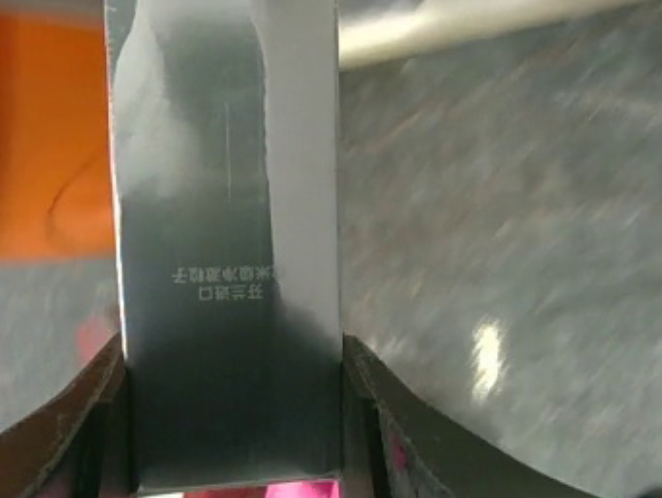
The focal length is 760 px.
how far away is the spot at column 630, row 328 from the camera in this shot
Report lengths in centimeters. 24.8 cm
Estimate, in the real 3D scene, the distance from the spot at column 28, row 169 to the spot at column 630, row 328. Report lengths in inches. 8.4 in
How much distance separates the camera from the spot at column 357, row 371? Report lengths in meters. 0.122 m
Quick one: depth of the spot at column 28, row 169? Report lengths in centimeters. 27.0 cm
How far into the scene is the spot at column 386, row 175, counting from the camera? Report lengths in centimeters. 33.1 cm
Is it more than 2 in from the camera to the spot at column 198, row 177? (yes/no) yes
